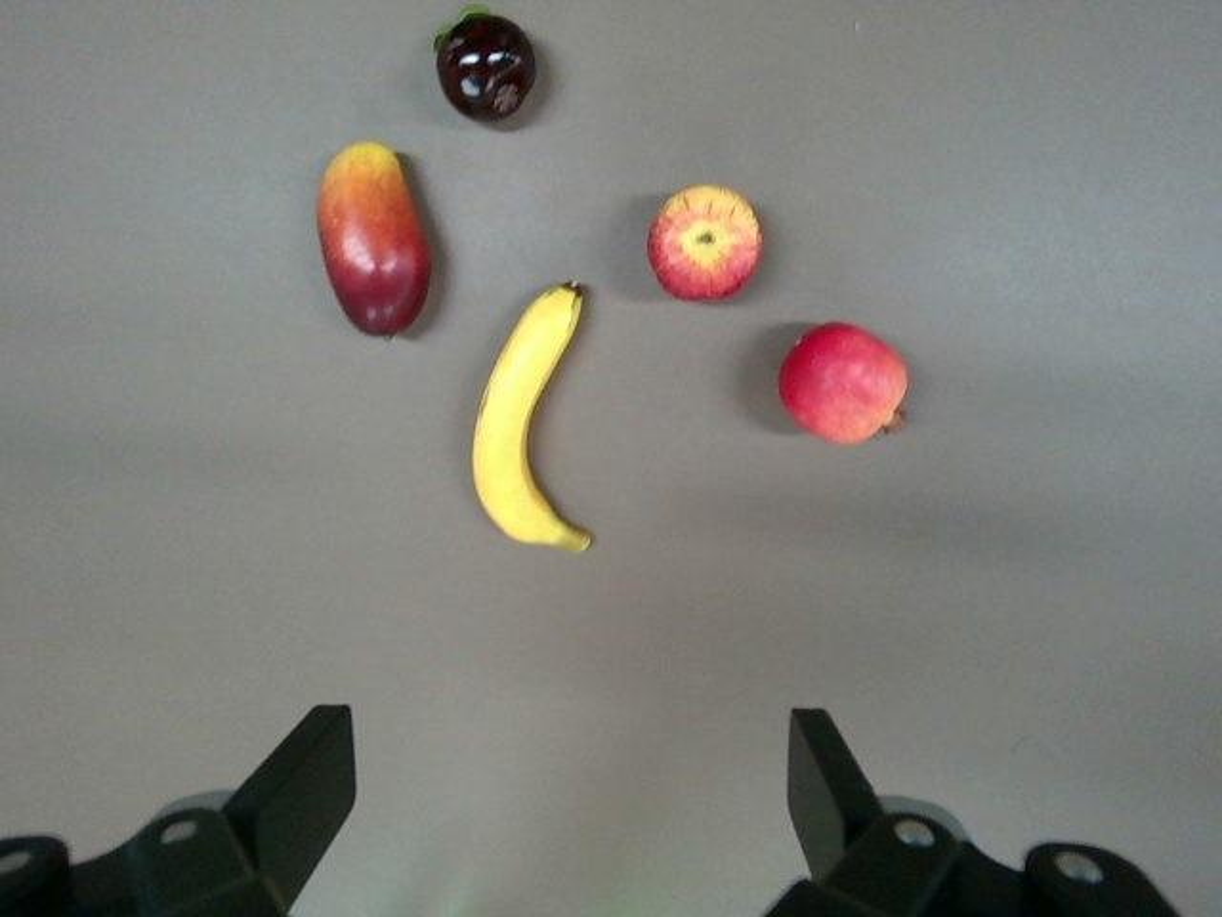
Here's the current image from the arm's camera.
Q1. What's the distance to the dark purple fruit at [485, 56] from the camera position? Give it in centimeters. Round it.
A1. 43 centimeters.

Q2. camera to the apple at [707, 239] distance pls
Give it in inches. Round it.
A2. 17 inches.

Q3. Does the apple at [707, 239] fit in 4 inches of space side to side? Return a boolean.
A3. True

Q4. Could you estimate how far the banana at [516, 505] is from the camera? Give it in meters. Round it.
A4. 0.52 meters.

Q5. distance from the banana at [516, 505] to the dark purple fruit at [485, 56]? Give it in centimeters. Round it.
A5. 28 centimeters.

